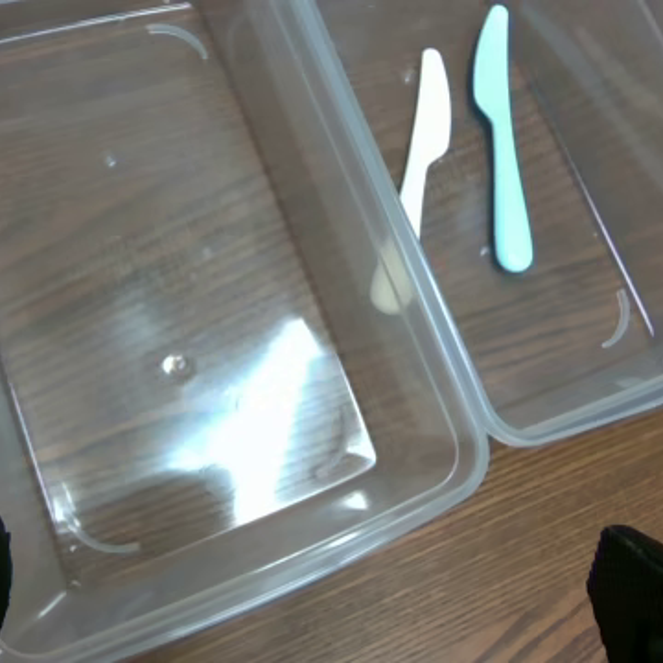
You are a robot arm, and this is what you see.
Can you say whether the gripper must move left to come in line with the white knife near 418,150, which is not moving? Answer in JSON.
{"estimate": false}

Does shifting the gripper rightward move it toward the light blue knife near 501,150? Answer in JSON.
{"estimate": true}

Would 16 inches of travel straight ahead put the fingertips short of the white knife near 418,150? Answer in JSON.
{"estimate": false}

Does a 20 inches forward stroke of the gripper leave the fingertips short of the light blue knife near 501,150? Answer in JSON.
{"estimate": false}

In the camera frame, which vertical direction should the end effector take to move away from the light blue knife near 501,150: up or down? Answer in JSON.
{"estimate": "down"}

